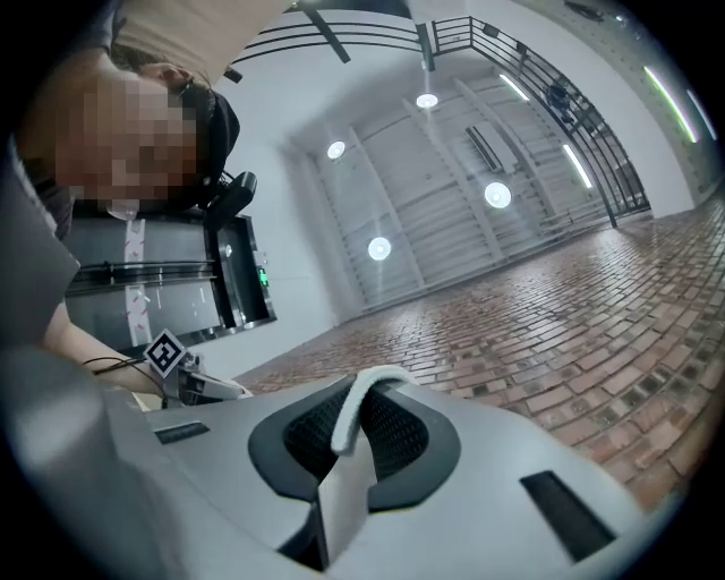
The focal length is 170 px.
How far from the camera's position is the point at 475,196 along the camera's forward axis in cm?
344.0

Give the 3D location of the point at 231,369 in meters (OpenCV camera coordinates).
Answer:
(-1.659, 1.027, 1.699)

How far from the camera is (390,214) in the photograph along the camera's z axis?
423.4 cm

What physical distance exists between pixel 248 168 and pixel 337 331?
398.5 cm

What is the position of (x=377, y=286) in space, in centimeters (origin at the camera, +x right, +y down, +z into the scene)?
(35.8, -5.0, 450.5)

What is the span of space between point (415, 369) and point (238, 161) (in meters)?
4.676

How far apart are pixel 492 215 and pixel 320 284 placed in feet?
14.518

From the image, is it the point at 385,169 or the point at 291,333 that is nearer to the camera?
the point at 291,333

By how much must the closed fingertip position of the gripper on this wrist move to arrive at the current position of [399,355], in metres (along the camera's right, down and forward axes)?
(0.212, 0.342, 0.846)

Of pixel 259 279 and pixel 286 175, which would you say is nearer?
pixel 259 279

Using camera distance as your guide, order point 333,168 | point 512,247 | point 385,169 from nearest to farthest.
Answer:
point 512,247
point 385,169
point 333,168

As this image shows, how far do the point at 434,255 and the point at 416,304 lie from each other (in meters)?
1.845

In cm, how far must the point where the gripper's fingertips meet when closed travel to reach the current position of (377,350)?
114.5

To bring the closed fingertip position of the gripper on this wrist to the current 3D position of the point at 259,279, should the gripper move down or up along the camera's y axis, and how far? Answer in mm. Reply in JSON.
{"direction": "up", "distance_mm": 193}

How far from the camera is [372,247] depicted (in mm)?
3813

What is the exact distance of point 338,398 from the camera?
84 millimetres

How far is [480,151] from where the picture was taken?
310.2 centimetres

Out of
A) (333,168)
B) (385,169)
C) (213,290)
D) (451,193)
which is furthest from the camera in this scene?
(333,168)

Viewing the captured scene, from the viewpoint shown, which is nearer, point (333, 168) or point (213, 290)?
point (213, 290)

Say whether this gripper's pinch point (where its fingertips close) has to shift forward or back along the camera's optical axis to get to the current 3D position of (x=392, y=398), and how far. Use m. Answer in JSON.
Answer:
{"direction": "back", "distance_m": 0.029}

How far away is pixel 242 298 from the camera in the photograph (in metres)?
2.253

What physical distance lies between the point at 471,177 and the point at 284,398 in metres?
5.142

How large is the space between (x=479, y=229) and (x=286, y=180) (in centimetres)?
511.0

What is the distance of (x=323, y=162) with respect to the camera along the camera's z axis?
4856 millimetres

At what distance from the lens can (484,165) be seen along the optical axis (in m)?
3.225

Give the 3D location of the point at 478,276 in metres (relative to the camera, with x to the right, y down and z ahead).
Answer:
(2.168, -0.208, 2.887)

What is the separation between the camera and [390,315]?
255.8 cm
